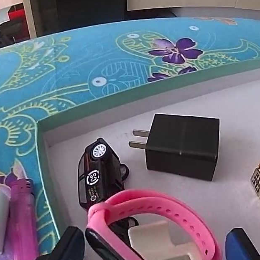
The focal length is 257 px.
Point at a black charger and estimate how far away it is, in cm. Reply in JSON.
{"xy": [184, 146], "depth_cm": 17.5}
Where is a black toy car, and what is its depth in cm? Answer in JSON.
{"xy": [100, 173], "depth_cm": 15.5}
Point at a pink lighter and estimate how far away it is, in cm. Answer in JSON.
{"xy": [23, 224], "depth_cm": 16.3}
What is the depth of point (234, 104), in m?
0.247
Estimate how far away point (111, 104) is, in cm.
21.1
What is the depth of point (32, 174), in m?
0.196
